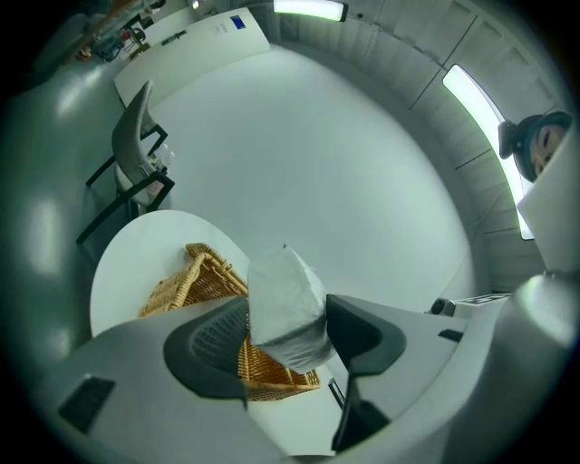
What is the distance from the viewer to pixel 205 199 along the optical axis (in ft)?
2.436

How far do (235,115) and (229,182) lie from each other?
588 mm

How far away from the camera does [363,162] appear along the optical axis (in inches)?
28.84

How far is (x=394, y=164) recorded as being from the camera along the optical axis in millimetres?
727

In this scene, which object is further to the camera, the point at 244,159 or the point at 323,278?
the point at 244,159

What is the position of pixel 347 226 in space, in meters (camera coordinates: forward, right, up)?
(0.691, 0.315, 0.019)

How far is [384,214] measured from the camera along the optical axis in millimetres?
692

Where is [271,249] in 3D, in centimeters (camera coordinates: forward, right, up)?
(68.8, -8.4, -10.1)

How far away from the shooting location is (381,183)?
0.714 metres

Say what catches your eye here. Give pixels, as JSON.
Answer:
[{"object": "container", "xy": [196, 281]}, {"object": "pack", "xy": [285, 304]}]

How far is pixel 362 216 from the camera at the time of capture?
0.695 m

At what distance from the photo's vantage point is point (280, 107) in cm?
80.8

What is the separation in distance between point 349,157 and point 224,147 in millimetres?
804

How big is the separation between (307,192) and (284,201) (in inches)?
5.38

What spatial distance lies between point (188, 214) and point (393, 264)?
95.8 cm

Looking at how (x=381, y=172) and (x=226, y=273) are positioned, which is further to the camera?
(x=381, y=172)

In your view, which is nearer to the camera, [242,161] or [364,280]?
[364,280]

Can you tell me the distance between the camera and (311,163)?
2.433ft
